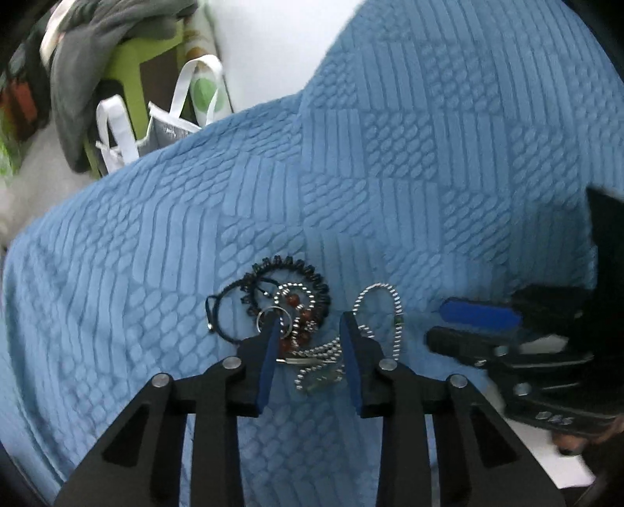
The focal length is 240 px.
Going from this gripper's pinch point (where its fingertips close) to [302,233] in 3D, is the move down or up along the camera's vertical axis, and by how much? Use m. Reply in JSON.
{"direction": "up", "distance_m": 0.051}

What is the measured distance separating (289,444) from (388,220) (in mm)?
186

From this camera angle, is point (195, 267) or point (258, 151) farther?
point (258, 151)

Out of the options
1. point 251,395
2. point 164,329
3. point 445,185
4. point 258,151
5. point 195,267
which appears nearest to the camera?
point 251,395

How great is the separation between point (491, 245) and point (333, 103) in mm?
186

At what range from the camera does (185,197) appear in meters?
0.153

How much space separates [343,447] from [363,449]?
0.016 meters

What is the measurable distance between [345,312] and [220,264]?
0.081 meters

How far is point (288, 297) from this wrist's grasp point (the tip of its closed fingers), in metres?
0.021

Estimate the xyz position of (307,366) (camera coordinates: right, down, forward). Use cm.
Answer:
(-0.1, 6.5, 13.3)

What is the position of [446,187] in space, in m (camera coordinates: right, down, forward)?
(0.113, -0.057, 0.167)

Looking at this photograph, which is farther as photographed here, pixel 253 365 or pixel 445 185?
pixel 445 185

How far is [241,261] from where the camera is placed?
14.8 centimetres

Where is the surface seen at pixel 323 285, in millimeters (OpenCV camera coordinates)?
(9, 18, 153)

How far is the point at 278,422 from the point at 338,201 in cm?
16.8

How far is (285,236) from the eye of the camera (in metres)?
0.164

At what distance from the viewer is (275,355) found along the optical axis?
0.309ft

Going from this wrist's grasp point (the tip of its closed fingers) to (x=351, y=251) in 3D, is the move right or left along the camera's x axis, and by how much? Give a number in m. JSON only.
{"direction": "right", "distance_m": 0.032}

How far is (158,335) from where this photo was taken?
11.3 centimetres

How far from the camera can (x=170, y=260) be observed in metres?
0.133

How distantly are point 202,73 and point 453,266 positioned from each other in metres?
0.648

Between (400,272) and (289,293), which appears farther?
(400,272)

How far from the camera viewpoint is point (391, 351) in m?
0.152

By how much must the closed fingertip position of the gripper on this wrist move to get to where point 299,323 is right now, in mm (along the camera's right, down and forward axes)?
(-5, 4, 7)

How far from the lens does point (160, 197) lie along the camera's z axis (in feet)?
0.478

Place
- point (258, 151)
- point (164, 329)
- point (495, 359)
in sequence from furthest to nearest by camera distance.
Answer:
point (258, 151)
point (164, 329)
point (495, 359)

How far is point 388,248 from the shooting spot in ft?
0.624
